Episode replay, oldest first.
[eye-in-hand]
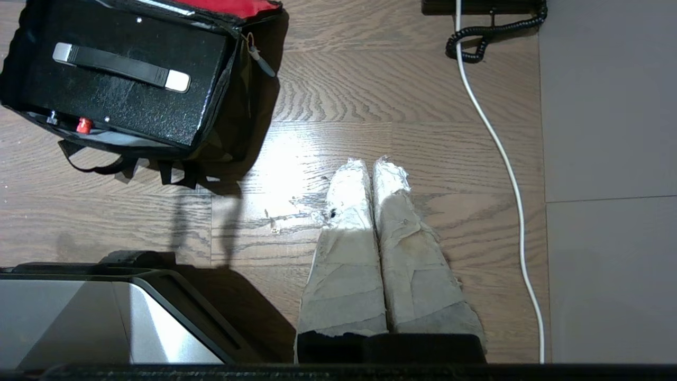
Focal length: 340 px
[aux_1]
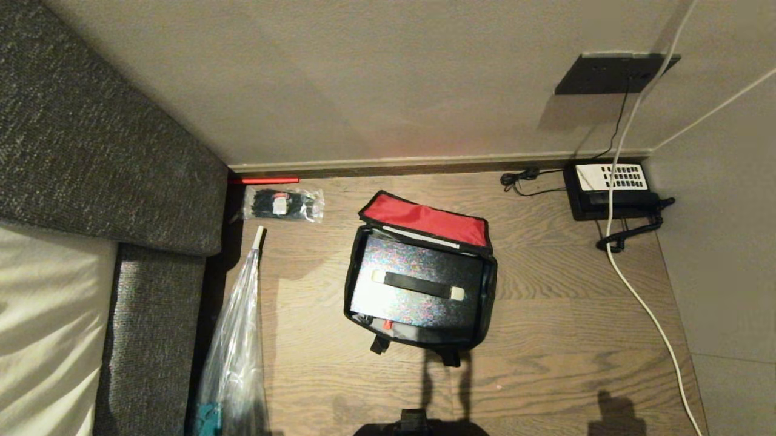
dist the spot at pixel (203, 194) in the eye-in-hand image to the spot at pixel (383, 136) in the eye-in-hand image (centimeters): 33.8
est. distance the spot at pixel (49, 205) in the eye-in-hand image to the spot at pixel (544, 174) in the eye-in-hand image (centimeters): 88.9
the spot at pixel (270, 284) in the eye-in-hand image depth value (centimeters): 59.8
